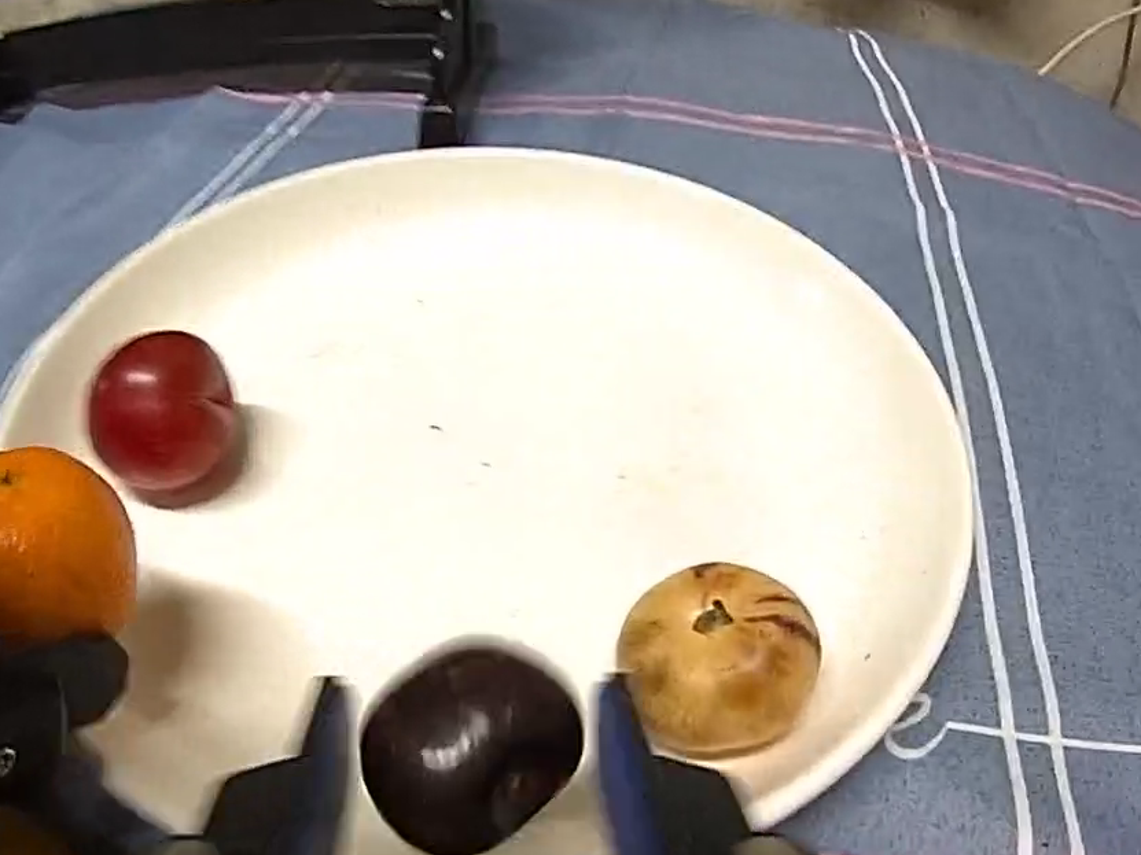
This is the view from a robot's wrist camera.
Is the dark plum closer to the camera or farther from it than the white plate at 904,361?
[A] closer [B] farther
[A] closer
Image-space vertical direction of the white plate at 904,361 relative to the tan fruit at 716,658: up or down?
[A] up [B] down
[A] up
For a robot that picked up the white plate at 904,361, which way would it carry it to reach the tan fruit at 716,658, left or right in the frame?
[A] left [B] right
[A] left
